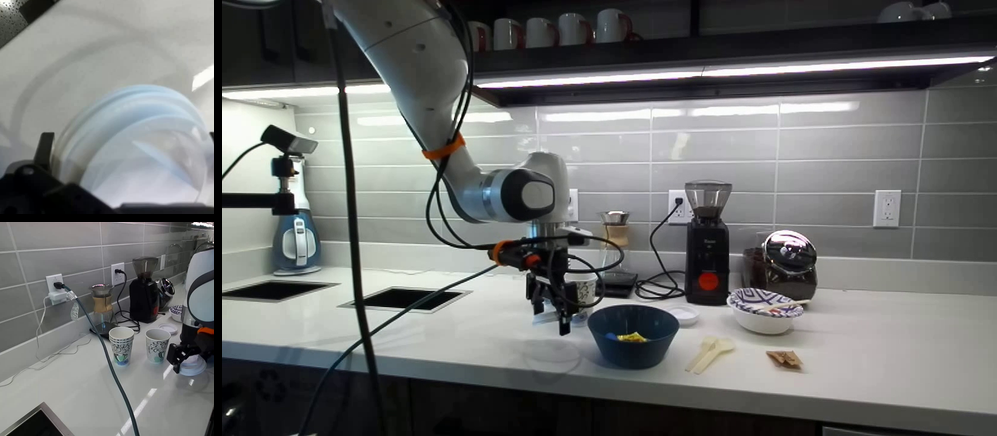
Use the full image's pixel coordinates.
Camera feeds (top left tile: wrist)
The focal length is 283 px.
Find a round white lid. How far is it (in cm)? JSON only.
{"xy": [133, 131], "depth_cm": 12.8}
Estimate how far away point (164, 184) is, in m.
0.148
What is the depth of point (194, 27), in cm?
17.8
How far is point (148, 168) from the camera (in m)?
0.142
